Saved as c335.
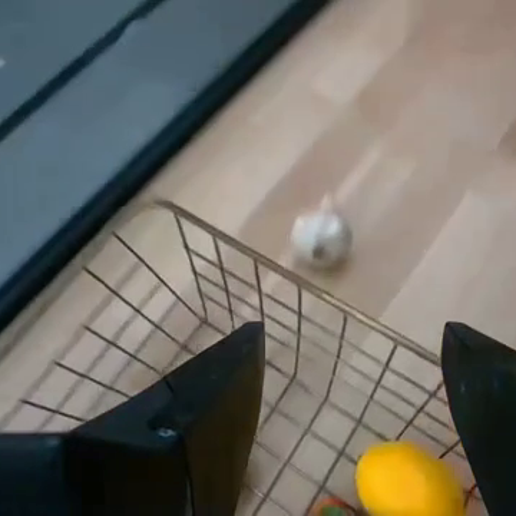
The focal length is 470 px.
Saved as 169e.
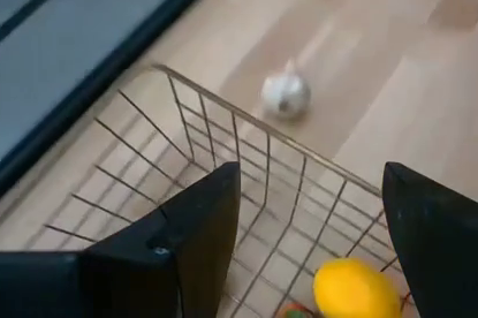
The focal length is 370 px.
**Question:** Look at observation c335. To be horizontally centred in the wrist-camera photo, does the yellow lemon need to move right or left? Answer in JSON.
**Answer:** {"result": "left"}

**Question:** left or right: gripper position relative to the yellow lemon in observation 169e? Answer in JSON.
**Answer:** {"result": "left"}

